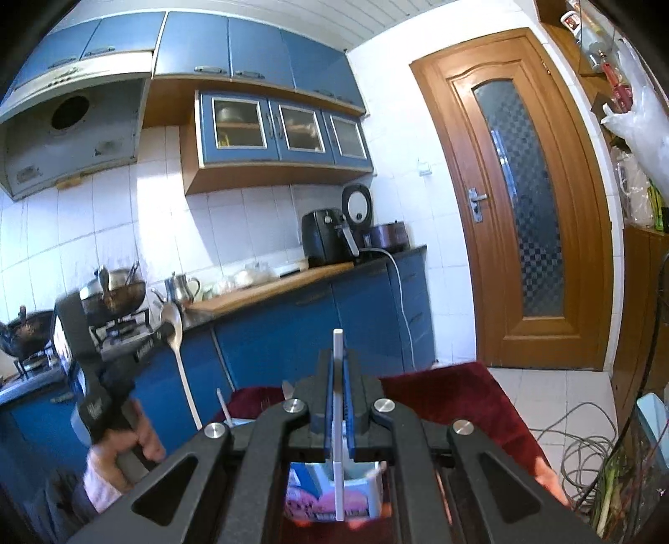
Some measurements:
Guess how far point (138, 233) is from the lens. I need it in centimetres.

Around 87.1 cm.

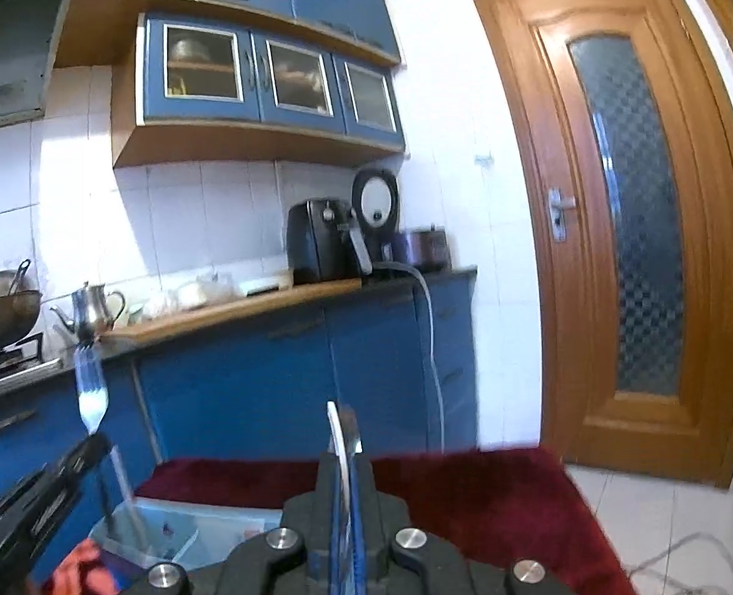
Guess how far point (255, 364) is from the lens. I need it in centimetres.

Around 77.1 cm.

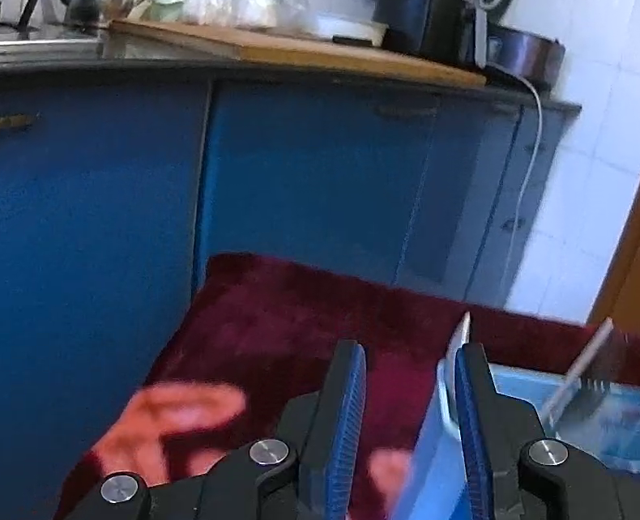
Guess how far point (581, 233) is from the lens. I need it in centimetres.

Around 143.5 cm.

